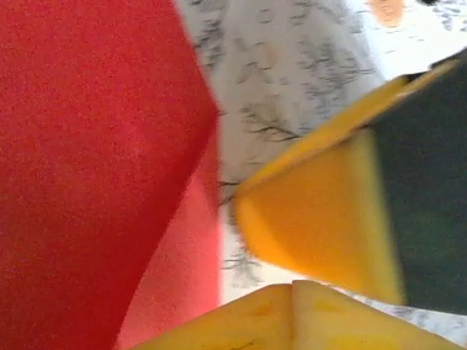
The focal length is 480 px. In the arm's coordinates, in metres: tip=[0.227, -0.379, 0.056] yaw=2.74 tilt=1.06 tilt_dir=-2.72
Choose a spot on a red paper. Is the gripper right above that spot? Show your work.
Red paper: at (22, 120)
Spot straight below the gripper: (174, 298)
Gap right in the picture ~ -0.040 m
Gap up in the picture ~ 0.036 m
Picture right, in the arm's axes = (cos(yaw), sin(yaw)) = (cos(2.74), sin(2.74)) = (-0.920, 0.391)
Picture up, in the arm's axes = (-sin(yaw), cos(yaw)) = (-0.391, -0.920)
Move = gap right * picture right + gap up * picture up = -0.040 * (-0.920, 0.391) + 0.036 * (-0.391, -0.920) = (0.023, -0.049) m
New position = tip + move = (0.227, -0.379) + (0.023, -0.049) = (0.250, -0.428) m
Distance to move = sqrt(0.023**2 + (-0.049)**2) = 0.054 m
Lined up (within 0.02 m)? 0.054 >= 0.02, so no
